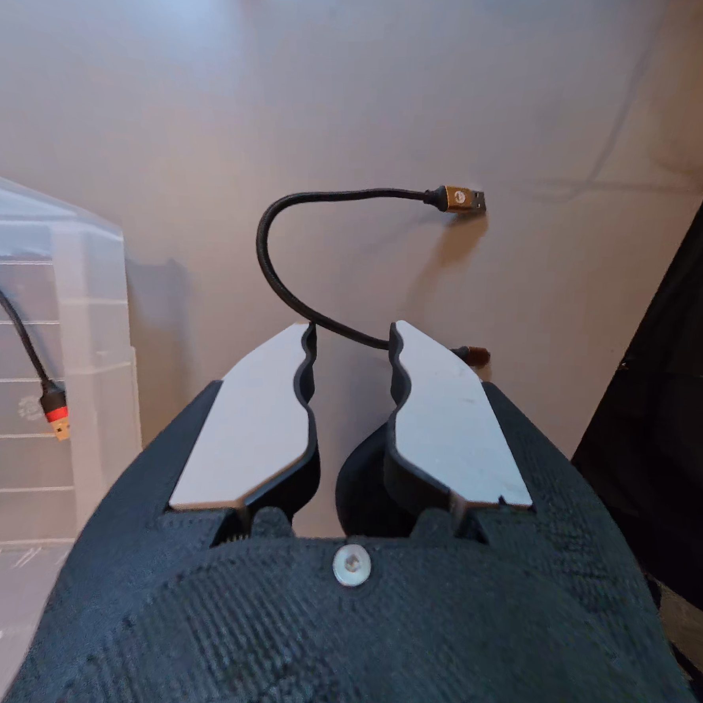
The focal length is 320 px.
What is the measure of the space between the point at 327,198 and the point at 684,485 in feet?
0.964

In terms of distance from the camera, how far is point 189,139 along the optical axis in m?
0.184

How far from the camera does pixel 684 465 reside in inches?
7.90

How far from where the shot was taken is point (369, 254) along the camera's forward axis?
197 mm

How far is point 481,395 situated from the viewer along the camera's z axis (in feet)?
0.292

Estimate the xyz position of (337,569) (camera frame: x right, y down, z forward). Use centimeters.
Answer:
(-0.2, 3.4, 5.1)

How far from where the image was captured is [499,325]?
20.5 centimetres

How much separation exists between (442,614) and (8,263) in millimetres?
267

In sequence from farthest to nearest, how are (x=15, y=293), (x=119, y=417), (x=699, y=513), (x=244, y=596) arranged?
(x=699, y=513), (x=15, y=293), (x=119, y=417), (x=244, y=596)

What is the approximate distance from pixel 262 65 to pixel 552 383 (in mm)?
264

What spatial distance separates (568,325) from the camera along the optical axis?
0.207m

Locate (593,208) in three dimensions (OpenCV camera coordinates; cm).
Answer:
(15.3, -9.1, 19.8)

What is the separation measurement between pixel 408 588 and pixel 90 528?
0.057 metres

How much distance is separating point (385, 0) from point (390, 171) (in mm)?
93

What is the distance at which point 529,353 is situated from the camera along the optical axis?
0.684ft

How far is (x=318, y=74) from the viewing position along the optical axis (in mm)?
182

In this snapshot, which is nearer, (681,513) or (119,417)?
(119,417)

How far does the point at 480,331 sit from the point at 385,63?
16.9 cm

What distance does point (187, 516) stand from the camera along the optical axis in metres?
0.061

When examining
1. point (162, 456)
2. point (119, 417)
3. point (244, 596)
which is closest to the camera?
point (244, 596)

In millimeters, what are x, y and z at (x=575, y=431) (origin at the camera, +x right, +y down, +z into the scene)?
(153, 54, 216)

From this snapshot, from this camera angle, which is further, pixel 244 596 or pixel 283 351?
pixel 283 351

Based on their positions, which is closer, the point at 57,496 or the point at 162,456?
the point at 162,456
